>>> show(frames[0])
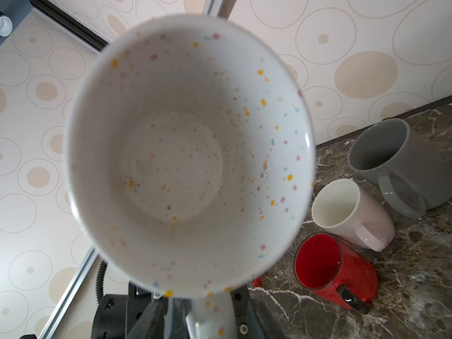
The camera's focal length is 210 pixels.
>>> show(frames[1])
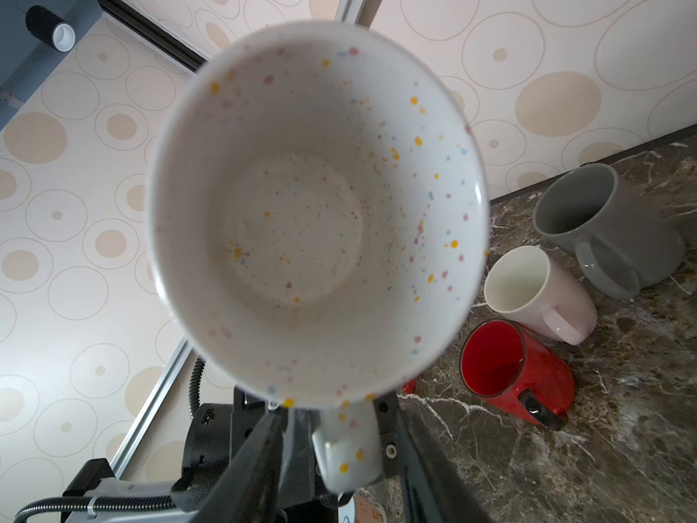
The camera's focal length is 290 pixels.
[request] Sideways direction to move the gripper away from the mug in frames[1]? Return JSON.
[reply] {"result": "left"}
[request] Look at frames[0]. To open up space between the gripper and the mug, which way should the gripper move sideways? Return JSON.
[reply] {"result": "left"}
